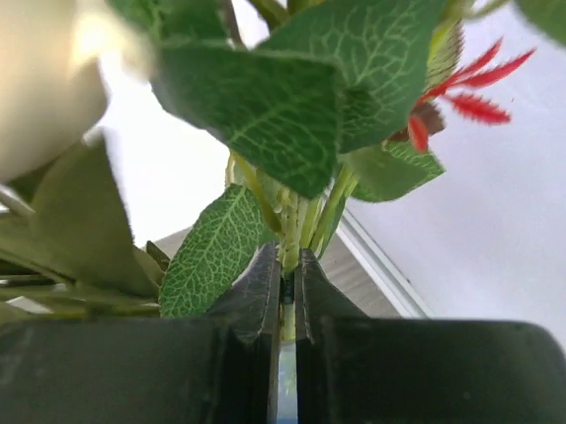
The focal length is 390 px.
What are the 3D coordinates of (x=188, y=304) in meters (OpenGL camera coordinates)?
(-0.025, -0.025, -0.105)

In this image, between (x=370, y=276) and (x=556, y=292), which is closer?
(x=556, y=292)

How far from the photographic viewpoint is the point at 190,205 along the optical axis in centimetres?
50.8

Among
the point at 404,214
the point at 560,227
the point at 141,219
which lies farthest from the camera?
the point at 141,219

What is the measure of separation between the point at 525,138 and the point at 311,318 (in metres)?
0.241

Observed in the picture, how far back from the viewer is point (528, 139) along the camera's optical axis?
0.814 ft

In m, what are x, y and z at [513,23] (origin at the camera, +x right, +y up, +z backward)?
(0.140, 0.115, -0.229)

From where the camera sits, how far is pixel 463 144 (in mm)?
301

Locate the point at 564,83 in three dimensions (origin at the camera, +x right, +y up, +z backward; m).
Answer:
(0.162, 0.074, -0.215)

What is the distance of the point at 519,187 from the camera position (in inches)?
10.59

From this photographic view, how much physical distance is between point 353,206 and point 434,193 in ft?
0.535

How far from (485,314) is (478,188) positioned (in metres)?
0.127

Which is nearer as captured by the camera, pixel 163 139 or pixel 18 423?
pixel 18 423

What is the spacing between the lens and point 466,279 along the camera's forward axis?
0.359m

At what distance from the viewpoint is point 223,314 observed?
0.273ft

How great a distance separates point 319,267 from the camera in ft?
0.384

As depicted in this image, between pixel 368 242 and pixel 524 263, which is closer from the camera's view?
pixel 524 263

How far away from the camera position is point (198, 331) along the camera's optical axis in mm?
39

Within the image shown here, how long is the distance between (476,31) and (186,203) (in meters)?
0.376

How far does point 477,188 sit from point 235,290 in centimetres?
26.9

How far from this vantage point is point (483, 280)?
1.109 feet

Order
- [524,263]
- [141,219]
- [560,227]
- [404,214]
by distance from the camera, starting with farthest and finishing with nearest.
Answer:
[141,219] > [404,214] > [524,263] > [560,227]
